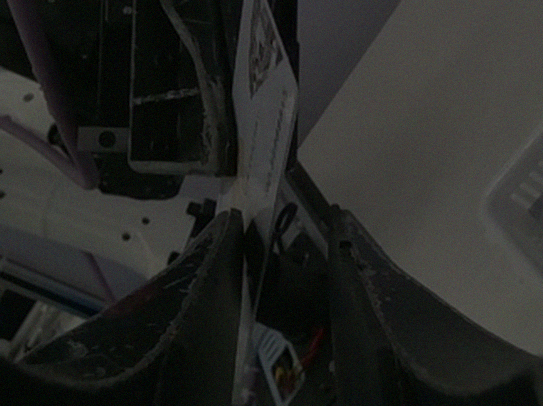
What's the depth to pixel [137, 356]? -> 2.9 inches
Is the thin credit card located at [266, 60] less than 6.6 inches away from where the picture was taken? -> yes
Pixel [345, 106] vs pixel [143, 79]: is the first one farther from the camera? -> yes
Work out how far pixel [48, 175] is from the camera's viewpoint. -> 20.1 inches
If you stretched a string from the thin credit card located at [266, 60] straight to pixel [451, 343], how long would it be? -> 2.8 inches
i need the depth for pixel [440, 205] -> 21.3 inches
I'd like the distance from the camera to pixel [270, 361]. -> 25.7 inches
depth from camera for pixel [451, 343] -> 3.1 inches
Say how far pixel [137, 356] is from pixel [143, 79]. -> 6.4 inches
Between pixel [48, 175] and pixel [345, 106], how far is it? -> 14.6 inches
